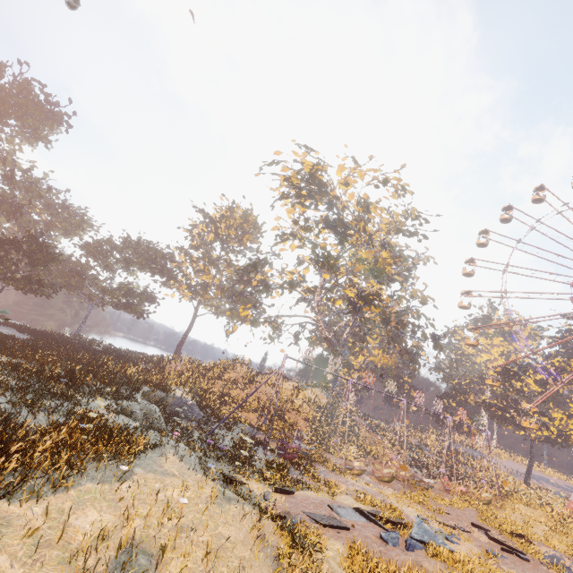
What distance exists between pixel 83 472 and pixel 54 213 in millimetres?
50689

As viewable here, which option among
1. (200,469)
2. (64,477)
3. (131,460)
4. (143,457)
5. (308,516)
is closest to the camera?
(64,477)

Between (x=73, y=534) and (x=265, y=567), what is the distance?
379 centimetres

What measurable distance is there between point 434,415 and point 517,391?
47.3ft

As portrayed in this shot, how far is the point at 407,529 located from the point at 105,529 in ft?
45.3

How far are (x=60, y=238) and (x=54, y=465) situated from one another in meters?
56.0

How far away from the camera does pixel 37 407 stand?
9.20 m

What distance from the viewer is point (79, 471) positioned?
642 cm

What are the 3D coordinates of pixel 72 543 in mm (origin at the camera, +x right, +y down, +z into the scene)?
(-3619, 4362, 4855)

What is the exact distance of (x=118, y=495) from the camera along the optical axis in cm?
644

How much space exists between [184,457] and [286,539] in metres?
4.20

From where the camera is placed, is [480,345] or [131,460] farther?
[480,345]

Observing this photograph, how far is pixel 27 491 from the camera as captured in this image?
5.56 metres

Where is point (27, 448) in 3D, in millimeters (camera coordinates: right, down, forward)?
(-6043, 3768, 6680)

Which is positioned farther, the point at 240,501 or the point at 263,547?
the point at 240,501

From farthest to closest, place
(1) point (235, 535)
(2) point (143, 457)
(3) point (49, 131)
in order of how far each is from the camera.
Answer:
1. (3) point (49, 131)
2. (2) point (143, 457)
3. (1) point (235, 535)

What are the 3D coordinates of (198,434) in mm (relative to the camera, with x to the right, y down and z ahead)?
(-5247, 8816, 17047)

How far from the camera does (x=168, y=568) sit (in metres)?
5.18

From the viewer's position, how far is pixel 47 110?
35312 mm

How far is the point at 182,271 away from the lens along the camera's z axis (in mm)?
49250

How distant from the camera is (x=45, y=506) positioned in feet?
17.6

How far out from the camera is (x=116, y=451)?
8062 mm

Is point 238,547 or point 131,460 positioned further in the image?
point 131,460
